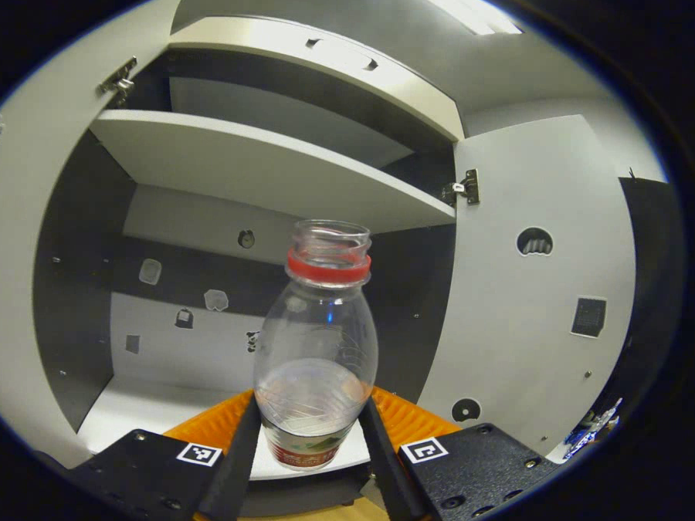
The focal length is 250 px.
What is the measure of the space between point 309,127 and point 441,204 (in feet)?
0.92

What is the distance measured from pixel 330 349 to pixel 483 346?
25.6cm

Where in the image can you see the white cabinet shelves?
(265,167)

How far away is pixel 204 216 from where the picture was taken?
384 millimetres

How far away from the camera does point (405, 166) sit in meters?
0.45

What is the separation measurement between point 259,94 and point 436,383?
1.829ft

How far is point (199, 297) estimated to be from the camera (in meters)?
0.38

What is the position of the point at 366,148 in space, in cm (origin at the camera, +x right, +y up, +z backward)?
(4.5, 25.1, -44.4)

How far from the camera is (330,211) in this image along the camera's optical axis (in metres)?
0.41

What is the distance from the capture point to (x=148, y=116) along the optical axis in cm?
13.5

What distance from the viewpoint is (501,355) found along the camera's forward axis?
229 mm

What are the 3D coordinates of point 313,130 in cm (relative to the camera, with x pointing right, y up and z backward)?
(-5.4, 27.6, -39.7)

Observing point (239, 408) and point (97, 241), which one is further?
point (97, 241)

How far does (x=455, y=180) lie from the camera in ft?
1.12

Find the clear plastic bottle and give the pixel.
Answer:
(316, 348)

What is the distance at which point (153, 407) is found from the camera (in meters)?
0.25

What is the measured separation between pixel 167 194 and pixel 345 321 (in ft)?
1.43

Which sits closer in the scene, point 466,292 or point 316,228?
point 316,228

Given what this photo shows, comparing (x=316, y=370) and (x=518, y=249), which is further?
(x=518, y=249)
